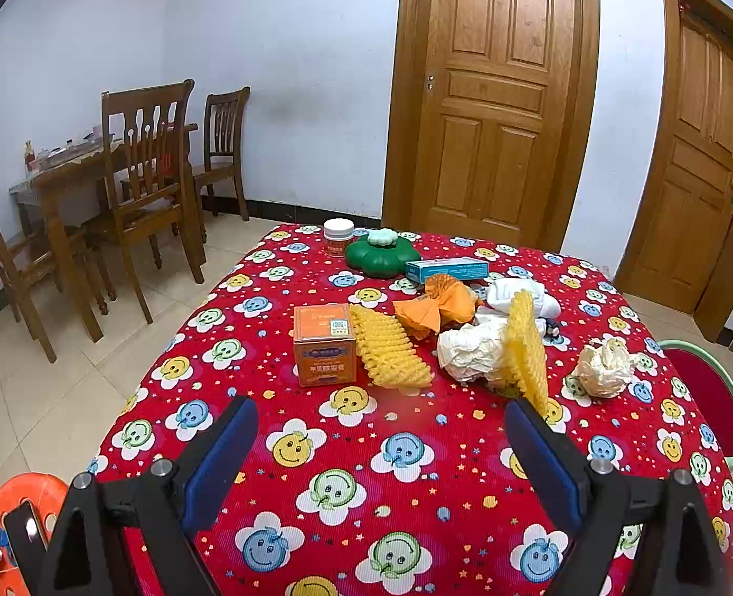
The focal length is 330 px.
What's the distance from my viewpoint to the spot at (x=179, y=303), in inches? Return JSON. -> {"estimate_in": 51.2}
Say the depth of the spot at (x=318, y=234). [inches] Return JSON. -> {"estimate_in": 19.7}
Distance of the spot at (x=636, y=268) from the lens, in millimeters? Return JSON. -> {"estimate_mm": 1437}
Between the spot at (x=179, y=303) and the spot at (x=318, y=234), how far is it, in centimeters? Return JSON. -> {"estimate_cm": 112.1}
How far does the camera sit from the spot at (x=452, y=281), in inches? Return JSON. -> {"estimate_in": 11.5}
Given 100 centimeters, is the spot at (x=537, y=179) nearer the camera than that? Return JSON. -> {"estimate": false}
